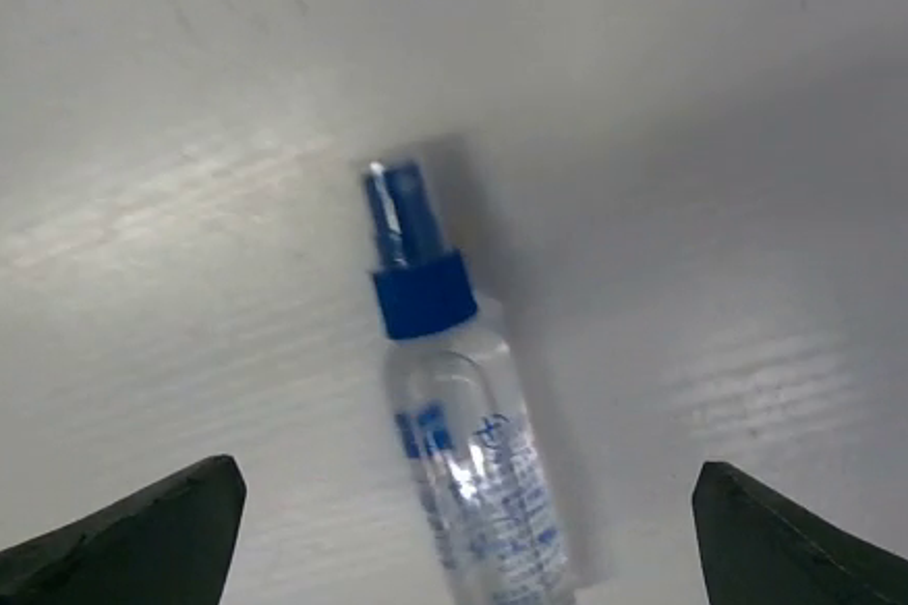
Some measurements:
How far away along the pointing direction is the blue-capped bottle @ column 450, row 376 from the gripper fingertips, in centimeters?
4.2

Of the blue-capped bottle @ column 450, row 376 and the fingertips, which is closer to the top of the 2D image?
The blue-capped bottle @ column 450, row 376

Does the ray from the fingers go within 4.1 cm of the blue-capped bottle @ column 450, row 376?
Yes

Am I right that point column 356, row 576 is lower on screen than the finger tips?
Yes

